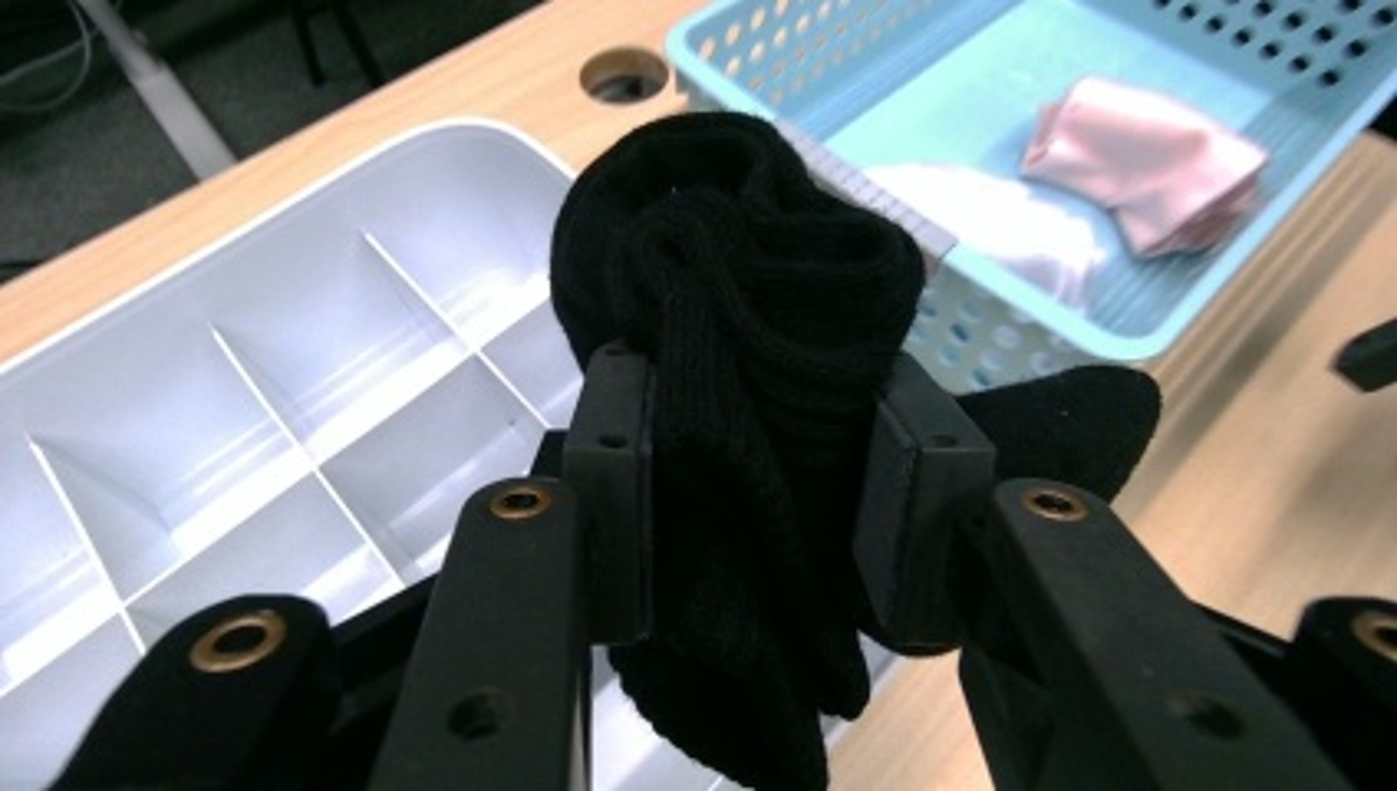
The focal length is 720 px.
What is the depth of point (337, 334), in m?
0.287
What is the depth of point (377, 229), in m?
0.273
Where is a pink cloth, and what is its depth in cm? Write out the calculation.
Pixel: (1158, 156)
Edges: (1043, 113), (1226, 216)
Size in the image = sqrt((1226 - 1043)^2 + (216 - 113)^2) = 210 px
Physical size: about 8.9 cm
Depth = focal length * physical size / size in the image = 720 * 8.9 / 210 = 30.5 cm
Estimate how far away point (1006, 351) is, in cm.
24.8
